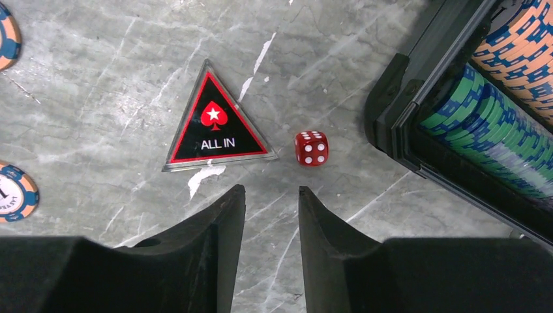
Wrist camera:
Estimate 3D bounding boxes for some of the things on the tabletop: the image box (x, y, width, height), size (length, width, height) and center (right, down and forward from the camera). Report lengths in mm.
- red dice: [295, 131, 34, 35]; [19, 18, 18]; [20, -6, 175] mm

